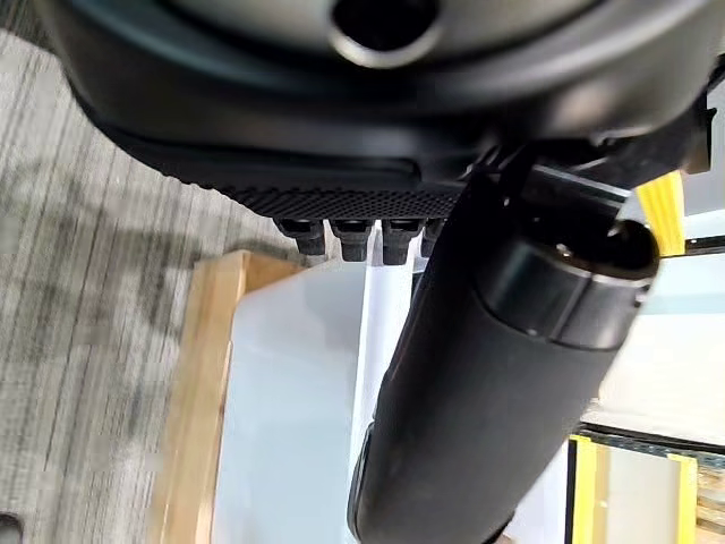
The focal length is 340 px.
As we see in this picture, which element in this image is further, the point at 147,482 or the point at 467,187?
the point at 147,482

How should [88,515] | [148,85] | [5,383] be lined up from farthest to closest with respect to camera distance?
[88,515]
[5,383]
[148,85]

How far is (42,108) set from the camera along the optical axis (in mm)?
456

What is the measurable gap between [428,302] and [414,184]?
0.078ft

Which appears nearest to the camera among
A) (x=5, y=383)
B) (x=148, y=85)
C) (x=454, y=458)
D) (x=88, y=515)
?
(x=148, y=85)

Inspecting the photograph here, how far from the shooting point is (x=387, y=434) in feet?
0.295

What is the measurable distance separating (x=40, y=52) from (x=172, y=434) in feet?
1.858

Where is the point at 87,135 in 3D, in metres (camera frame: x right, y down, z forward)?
(-0.417, -0.212, 0.491)

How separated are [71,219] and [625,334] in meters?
0.636

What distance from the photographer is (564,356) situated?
2.43 inches

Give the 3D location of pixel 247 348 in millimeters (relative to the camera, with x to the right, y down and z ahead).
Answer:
(-164, 80, 428)

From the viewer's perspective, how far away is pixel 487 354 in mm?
65

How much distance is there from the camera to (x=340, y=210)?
0.299ft

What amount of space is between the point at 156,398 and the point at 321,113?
634 mm

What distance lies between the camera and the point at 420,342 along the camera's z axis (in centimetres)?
7.4

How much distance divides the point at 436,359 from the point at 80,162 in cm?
62.8

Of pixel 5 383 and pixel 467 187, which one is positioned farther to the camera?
pixel 5 383

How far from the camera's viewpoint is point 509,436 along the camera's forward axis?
7.3 cm

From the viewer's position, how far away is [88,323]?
19.20 inches

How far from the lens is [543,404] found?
0.068 m

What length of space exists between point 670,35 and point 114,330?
0.639m

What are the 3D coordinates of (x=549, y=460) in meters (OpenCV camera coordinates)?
(0.039, 0.041, 0.080)

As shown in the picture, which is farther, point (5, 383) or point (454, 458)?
point (5, 383)
